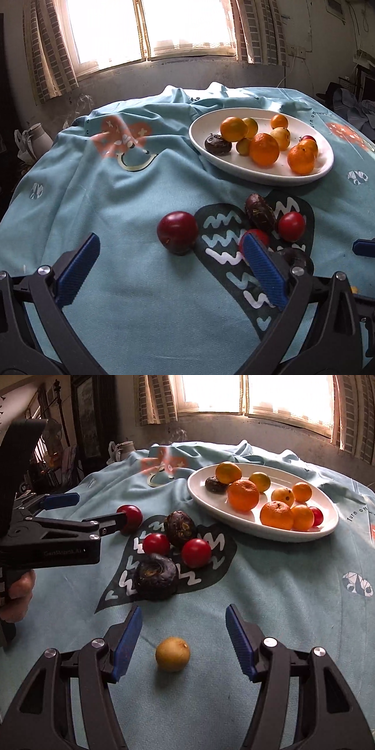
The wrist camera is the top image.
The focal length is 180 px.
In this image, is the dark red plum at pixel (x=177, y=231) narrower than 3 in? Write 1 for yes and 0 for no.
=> 1
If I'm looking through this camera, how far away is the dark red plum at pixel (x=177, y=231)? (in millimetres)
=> 151 mm
